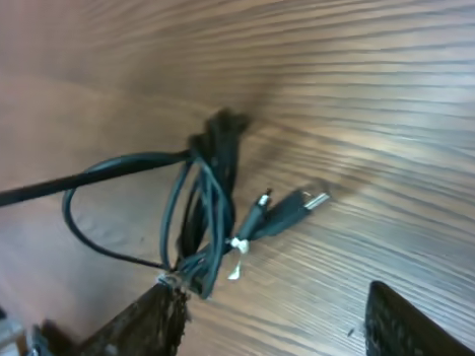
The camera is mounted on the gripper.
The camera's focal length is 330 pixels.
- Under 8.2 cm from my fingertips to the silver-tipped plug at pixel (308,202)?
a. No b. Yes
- a. No
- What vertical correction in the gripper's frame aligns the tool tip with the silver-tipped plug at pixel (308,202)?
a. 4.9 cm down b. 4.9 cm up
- a. 4.9 cm down
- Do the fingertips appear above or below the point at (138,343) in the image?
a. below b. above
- b. above
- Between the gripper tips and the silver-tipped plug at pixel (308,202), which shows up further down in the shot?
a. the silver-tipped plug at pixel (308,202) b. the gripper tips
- b. the gripper tips
